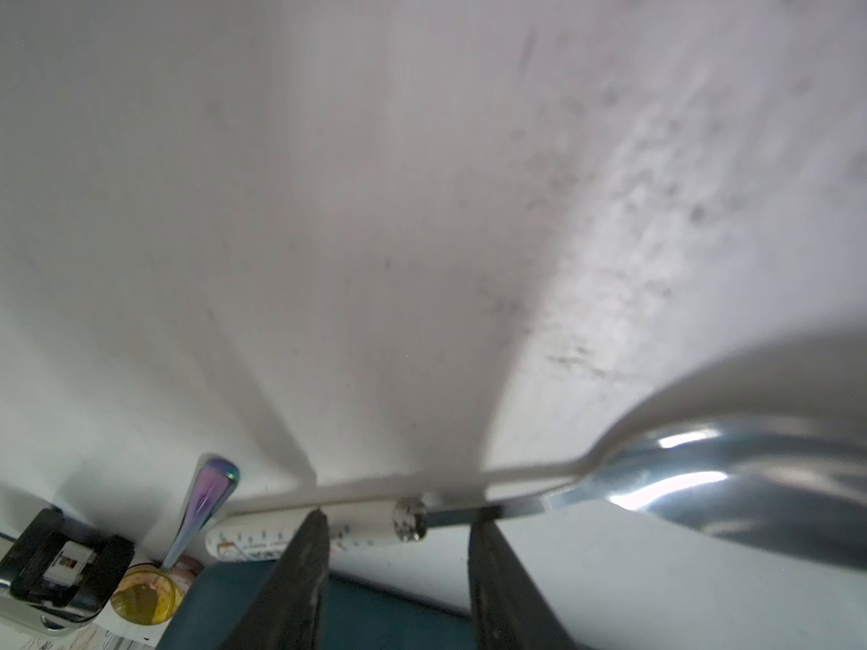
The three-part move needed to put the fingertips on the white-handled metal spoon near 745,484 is 5.8 centimeters right, 4.0 centimeters up and 2.0 centimeters back.
